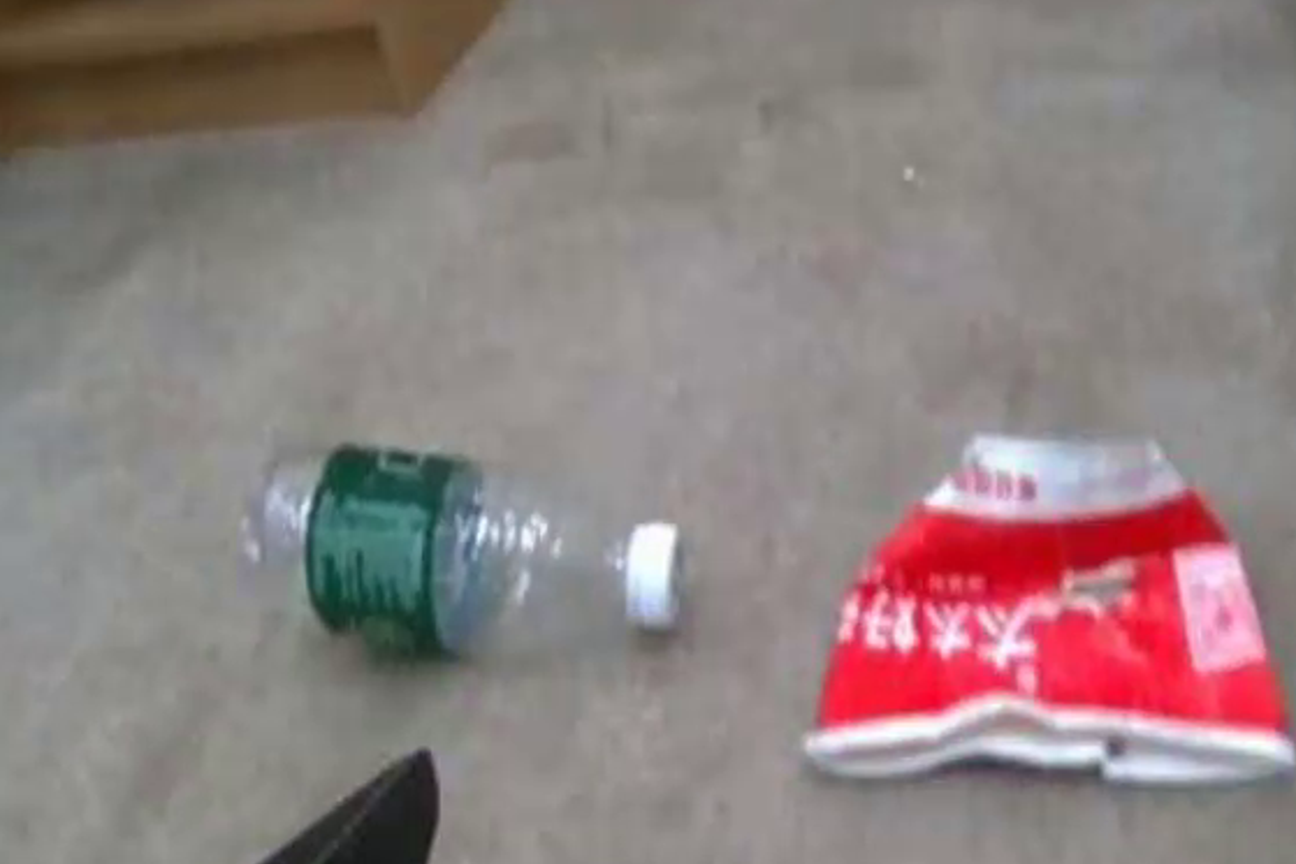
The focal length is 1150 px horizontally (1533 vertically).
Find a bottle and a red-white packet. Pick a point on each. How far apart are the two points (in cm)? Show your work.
Bottle: pixel (437, 557), depth ~ 43.8 cm
Red-white packet: pixel (1056, 614), depth ~ 41.3 cm
Gap across the image ~ 23.2 cm
Depth gap = 43.8 - 41.3 = 2.5 cm
Straight-line distance = sqrt(gap across the image**2 + depth gap**2) = sqrt(23.2**2 + 2.5**2) = 23.3 cm
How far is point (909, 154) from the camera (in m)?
0.72
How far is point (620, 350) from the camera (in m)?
0.61
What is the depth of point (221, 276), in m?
0.74
